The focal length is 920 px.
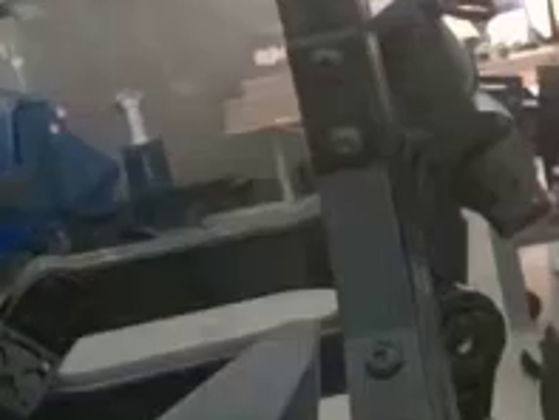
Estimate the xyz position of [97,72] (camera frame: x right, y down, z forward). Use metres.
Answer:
(-0.958, -0.739, 4.983)

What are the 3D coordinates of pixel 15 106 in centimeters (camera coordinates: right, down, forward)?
(-140.8, -56.2, 505.0)

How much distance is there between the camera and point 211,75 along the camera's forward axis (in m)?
4.862

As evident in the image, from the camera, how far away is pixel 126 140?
4.964 meters

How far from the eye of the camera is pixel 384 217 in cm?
20.8

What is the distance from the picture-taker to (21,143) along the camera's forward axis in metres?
5.048

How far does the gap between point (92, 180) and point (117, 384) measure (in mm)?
4706

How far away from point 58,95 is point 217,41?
3.021 feet

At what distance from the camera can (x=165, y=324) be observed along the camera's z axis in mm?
398

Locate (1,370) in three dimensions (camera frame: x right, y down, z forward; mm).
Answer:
(-114, 66, 390)

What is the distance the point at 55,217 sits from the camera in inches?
198.22

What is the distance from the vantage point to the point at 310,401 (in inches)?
3.55

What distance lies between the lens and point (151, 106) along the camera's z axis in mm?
4931

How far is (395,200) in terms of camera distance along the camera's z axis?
0.689ft

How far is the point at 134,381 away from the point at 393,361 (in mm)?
202
